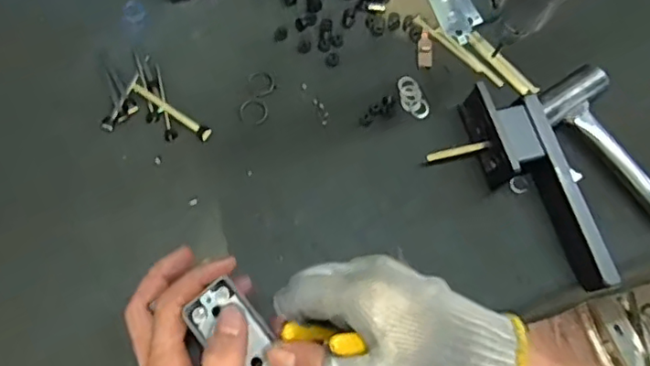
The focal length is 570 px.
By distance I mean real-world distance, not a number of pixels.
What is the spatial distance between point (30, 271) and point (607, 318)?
2.022 feet

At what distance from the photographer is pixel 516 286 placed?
19.72 inches

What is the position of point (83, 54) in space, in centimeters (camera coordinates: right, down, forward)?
(-23.0, -12.2, 52.4)

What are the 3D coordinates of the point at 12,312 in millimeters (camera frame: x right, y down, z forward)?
(-254, 103, 467)

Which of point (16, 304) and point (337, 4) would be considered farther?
point (337, 4)

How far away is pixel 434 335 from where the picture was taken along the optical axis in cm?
32.6

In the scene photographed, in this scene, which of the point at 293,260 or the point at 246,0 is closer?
the point at 293,260

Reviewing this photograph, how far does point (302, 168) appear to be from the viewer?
0.508 metres

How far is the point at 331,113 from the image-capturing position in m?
0.526

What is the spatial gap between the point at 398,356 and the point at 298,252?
0.175m

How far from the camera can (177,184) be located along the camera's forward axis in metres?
0.496

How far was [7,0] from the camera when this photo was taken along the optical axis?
52.7 cm

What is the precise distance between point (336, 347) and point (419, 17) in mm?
356

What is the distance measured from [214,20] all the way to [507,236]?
33.5 centimetres

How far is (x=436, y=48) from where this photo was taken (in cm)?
54.6

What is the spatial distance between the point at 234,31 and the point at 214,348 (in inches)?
12.79

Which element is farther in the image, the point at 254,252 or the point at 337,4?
the point at 337,4

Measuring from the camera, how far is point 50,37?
20.64 inches

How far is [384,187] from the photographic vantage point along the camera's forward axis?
516 millimetres

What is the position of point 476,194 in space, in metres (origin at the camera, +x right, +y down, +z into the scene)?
(0.131, 0.008, 0.515)

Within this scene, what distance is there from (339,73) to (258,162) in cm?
11.6
